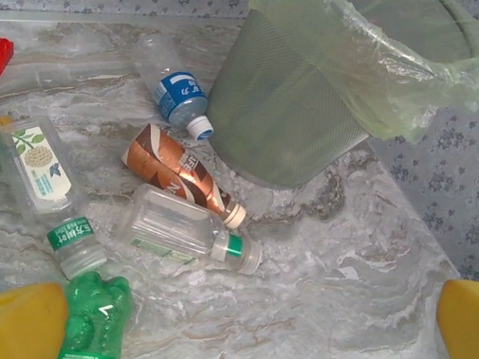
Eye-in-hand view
**Question:** From the blue-labelled bottle located at (181, 101), how far is the green bottle located at (100, 304)? (in inches) Round it. Digits only.
**Answer:** 11

**Question:** Check the length of the blue-labelled bottle located at (181, 101). (in inches) Round it. Digits only.
**Answer:** 7

**Question:** In this image, which is closer: the blue-labelled bottle located at (181, 101) or the green bottle located at (100, 304)?
**Answer:** green bottle

**Question:** is the blue-labelled bottle located at (181, 101) thinner than 6 inches across
**Answer:** Yep.

